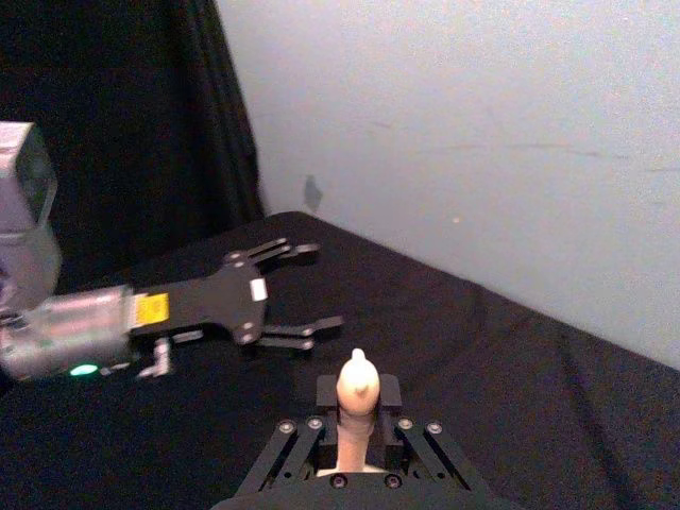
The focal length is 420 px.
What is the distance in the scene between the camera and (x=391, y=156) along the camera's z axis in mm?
562

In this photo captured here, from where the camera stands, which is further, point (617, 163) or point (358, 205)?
point (358, 205)

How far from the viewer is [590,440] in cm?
30.8

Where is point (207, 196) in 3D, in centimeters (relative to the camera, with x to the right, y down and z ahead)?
(-28.8, -13.2, 92.6)

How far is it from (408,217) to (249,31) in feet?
1.493

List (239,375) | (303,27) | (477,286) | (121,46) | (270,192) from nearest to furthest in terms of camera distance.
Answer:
(239,375), (477,286), (303,27), (121,46), (270,192)

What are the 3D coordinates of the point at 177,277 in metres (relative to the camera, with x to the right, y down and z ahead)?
(-0.250, 0.035, 0.655)

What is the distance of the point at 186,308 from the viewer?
0.299m

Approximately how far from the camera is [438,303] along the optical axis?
490 mm

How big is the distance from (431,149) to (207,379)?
361 mm

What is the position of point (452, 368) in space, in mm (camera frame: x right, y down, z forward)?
(108, 107, 395)

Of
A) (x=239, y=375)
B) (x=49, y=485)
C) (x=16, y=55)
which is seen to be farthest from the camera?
(x=16, y=55)

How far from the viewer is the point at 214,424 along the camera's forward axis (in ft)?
1.223

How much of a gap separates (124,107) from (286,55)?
0.338 meters

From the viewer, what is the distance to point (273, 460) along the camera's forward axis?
11.7cm

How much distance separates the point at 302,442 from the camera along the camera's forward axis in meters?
0.125

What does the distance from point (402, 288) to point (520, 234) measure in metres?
0.156

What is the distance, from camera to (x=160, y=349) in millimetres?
288

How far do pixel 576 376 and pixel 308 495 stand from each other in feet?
1.136

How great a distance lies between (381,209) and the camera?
0.624 m

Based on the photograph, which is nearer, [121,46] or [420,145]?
[420,145]

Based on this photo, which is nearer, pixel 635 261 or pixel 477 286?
pixel 635 261

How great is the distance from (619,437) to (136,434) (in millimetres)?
396
